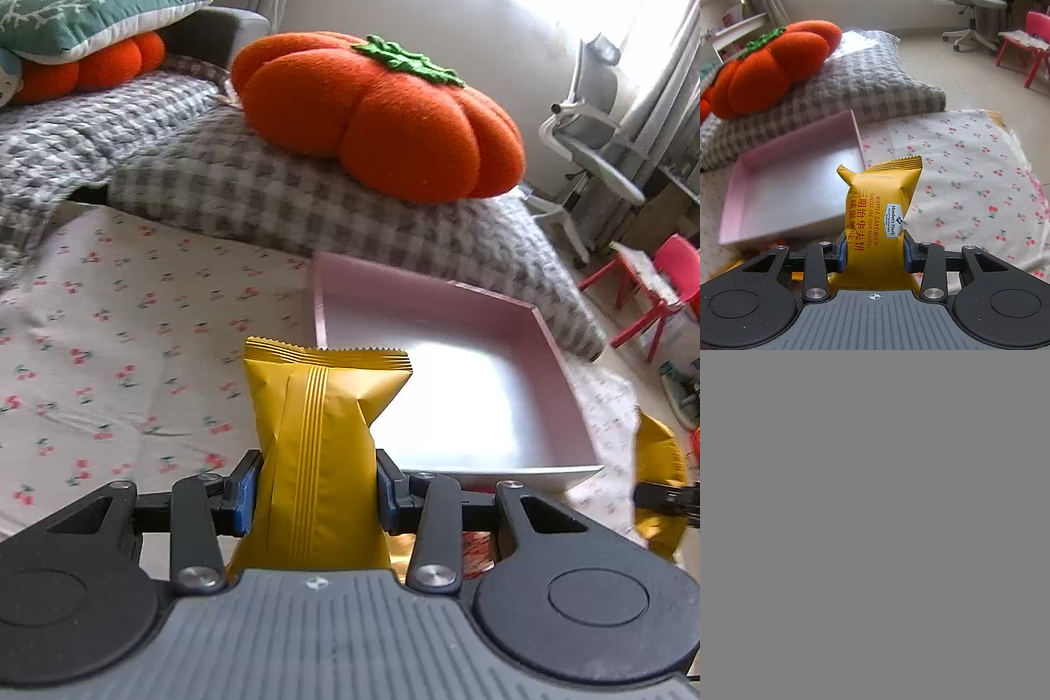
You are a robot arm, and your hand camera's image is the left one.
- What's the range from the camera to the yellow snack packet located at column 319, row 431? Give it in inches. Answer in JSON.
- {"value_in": 5.0}
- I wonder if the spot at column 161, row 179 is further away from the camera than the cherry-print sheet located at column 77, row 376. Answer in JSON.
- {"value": true}
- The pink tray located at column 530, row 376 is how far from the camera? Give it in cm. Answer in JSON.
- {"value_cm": 39.8}
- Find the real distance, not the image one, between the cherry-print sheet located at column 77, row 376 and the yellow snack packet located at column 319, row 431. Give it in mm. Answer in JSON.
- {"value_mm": 210}
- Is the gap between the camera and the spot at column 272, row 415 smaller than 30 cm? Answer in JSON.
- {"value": true}
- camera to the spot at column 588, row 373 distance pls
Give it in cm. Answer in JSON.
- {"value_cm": 46.5}
